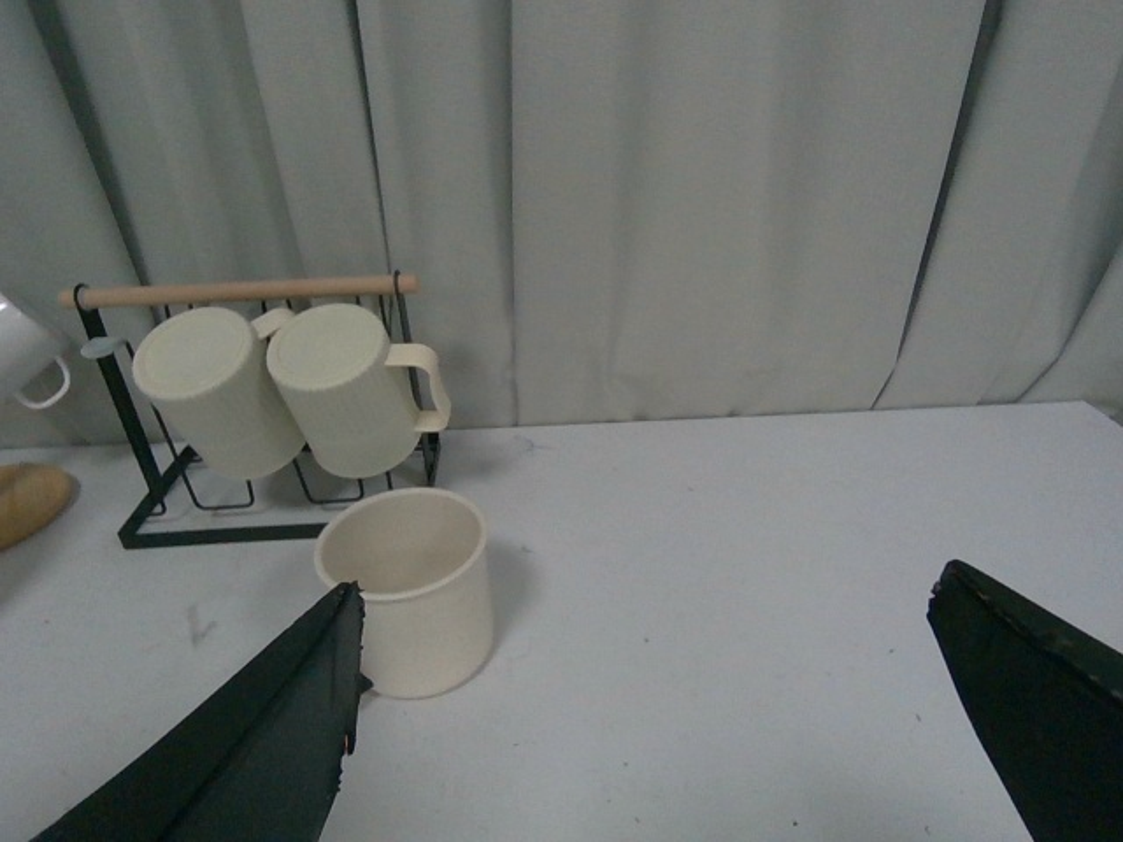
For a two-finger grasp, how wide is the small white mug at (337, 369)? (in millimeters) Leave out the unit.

93

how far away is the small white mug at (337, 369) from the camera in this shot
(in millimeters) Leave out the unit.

418

